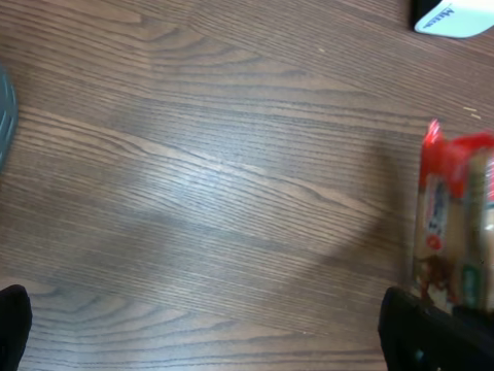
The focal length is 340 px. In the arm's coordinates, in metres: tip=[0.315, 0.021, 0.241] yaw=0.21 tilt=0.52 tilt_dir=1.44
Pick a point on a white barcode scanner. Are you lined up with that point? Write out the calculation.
White barcode scanner: pixel (452, 19)
Going straight down, the gripper lands at: (153, 226)
Offset right in the image ≈ 0.322 m
Offset up in the image ≈ 0.232 m
Image right, in the arm's axes = (cos(yaw), sin(yaw)) = (cos(0.21), sin(0.21)) = (0.978, 0.208)
Image up, in the arm's axes = (-sin(yaw), cos(yaw)) = (-0.208, 0.978)
Move = offset right × image right + offset up × image up = 0.322 × (0.978, 0.208) + 0.232 × (-0.208, 0.978) = (0.267, 0.294) m
Target = tip + move = (0.315, 0.021) + (0.267, 0.294) = (0.582, 0.315) m
Distance to move = √(0.267² + 0.294²) = 0.397 m
Lined up (within 0.02 m)? 0.397 ≥ 0.02, so no
